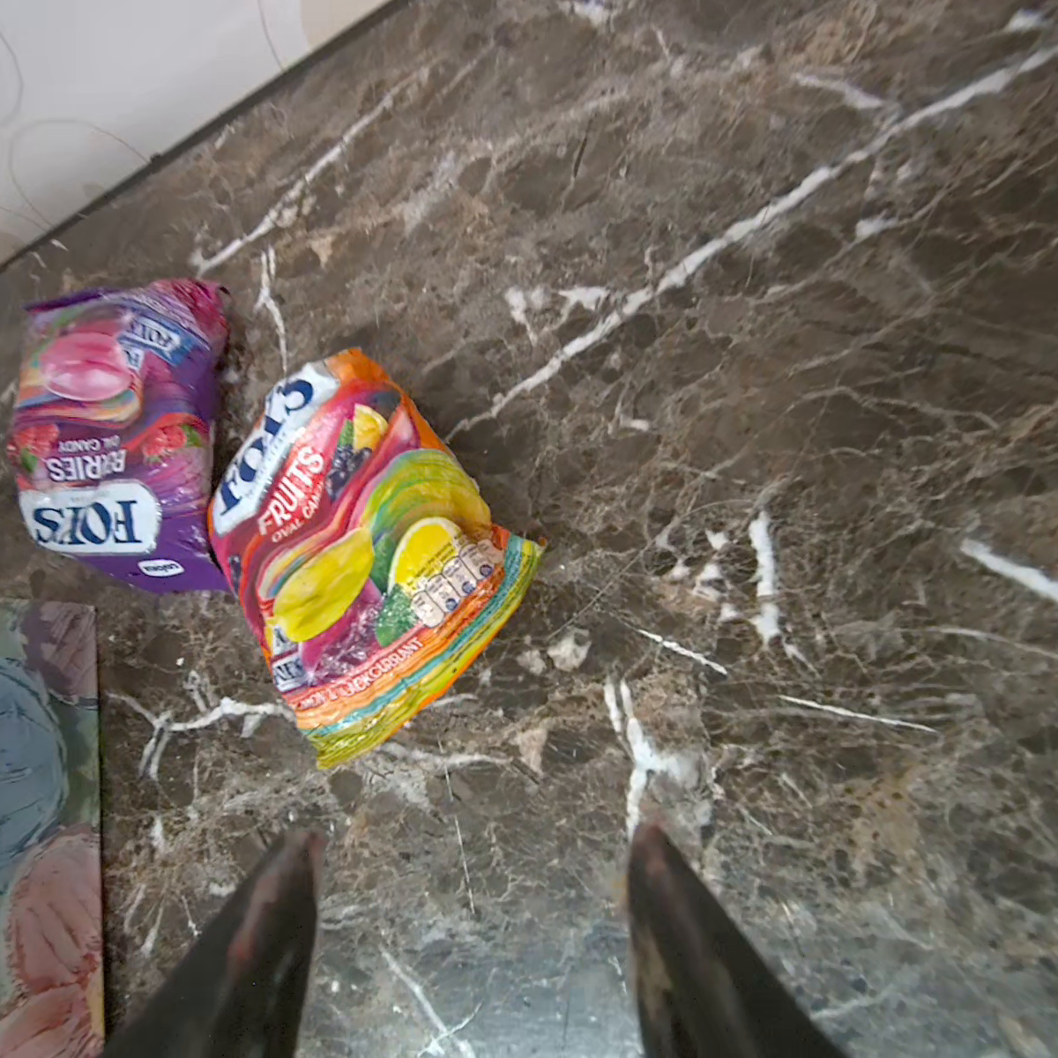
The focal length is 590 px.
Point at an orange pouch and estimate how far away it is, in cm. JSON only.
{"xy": [379, 578], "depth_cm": 20.4}
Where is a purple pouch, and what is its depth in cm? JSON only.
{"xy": [115, 413], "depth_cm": 29.3}
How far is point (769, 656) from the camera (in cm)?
19.2
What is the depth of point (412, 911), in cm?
22.9
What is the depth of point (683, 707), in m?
0.20
